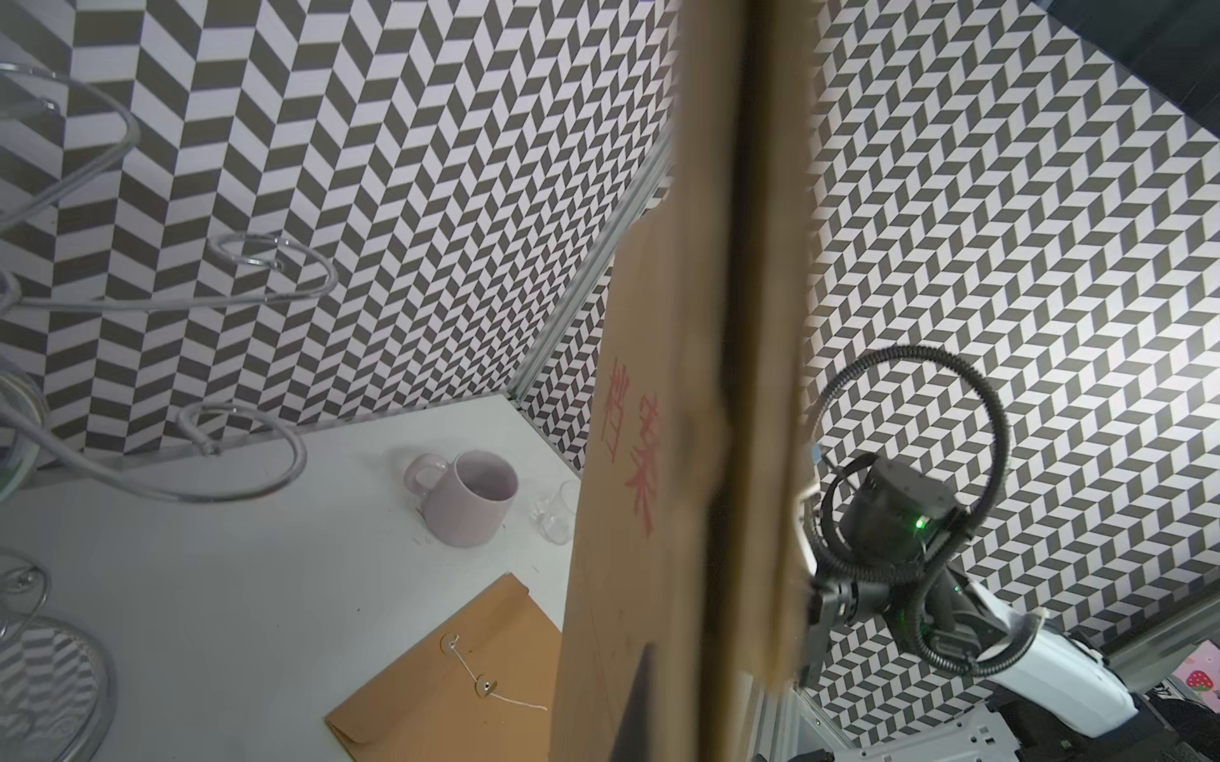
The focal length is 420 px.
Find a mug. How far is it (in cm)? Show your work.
Pixel: (464, 506)
Endpoints: (421, 502), (515, 495)
Size in the image = √((515 - 421)² + (502 - 495)²) = 94 px
Physical size ≈ 12.1 cm
Distance = focal length × physical size / size in the image = 420 × 12.1 / 94 = 54.1 cm
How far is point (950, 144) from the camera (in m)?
0.599
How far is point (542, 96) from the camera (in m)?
0.499
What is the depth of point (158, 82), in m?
0.284
